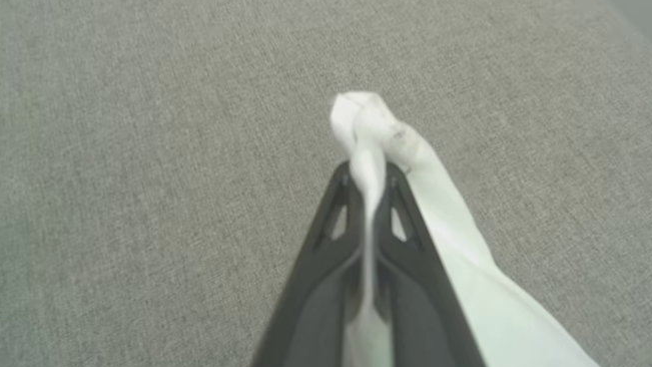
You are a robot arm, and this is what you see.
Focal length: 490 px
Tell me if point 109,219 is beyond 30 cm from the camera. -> No.
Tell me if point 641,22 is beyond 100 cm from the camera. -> No.
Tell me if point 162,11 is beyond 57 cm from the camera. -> No.
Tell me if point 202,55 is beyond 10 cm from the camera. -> Yes.
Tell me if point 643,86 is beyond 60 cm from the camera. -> No.
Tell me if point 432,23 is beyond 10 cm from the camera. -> Yes.
